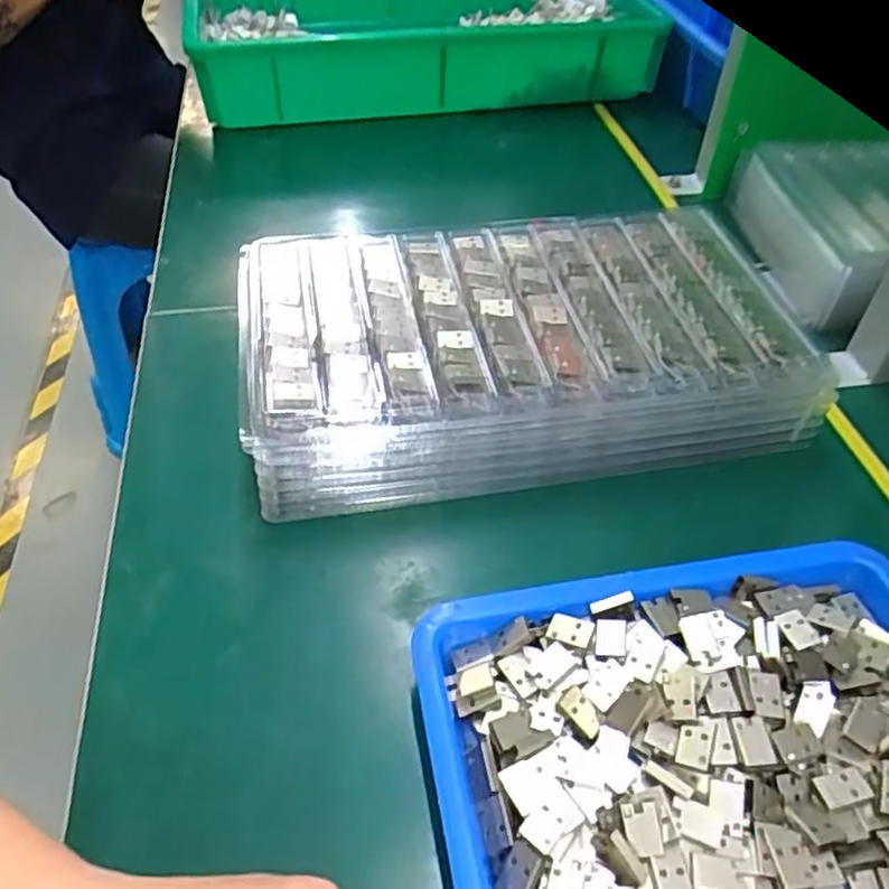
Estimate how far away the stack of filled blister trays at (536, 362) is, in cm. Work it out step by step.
Edges: (241, 396), (827, 355)
Real size ≈ 33.0 cm
Size in the image = √((827 - 241)² + (396 - 355)²) = 587 px
Focal length ≈ 750 px
Depth = focal length · real size / size in the image = 750 · 33.0 / 587 = 42.2 cm
